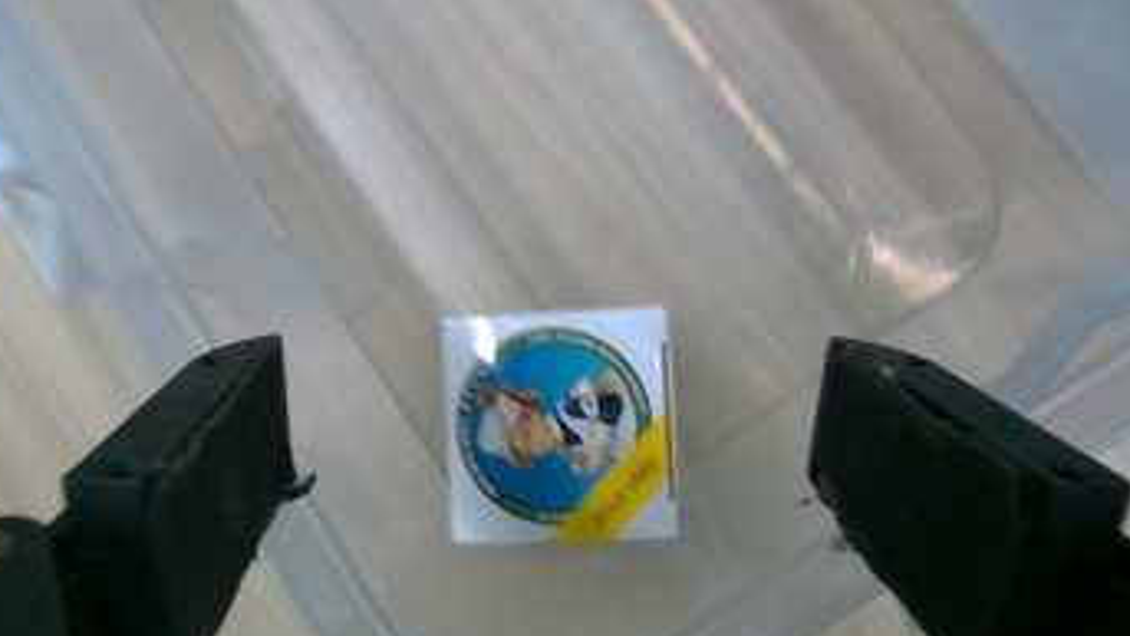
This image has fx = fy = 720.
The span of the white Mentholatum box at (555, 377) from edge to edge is 4.3 centimeters.
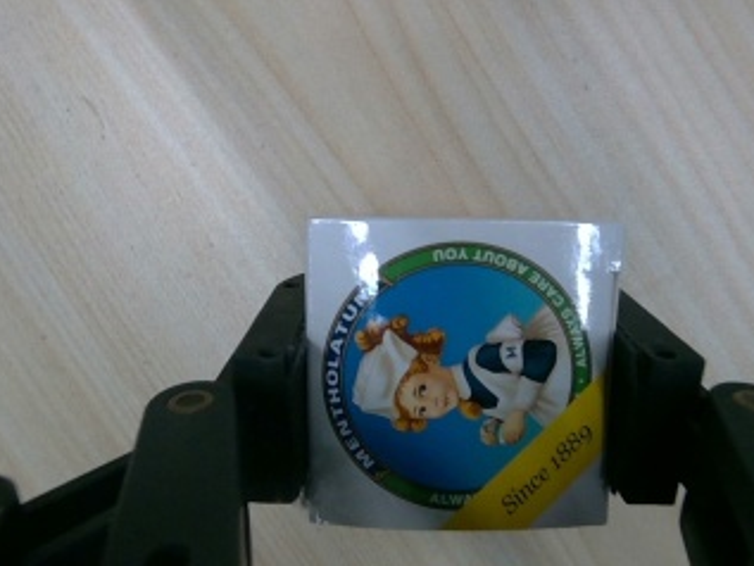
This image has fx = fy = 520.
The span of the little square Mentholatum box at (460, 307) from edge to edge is 4.5 centimeters.
